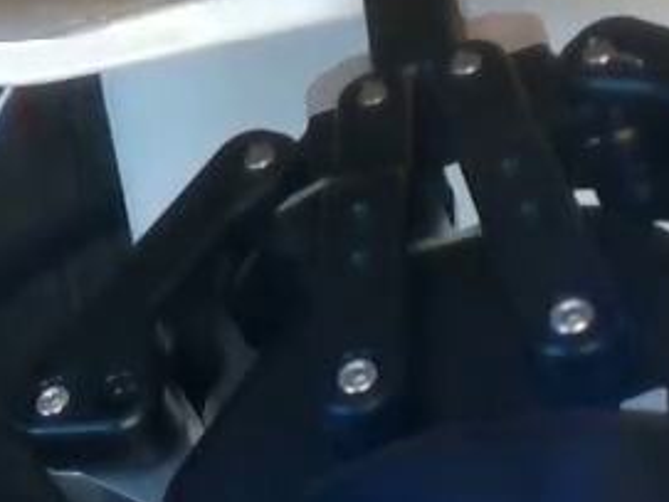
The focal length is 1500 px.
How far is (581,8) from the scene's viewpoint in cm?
40.8

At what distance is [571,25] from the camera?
1.341 ft

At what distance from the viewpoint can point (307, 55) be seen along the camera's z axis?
1.443 feet

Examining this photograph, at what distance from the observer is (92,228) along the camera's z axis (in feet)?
2.845

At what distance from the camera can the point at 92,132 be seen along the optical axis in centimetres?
134.7

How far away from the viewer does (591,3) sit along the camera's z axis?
406mm
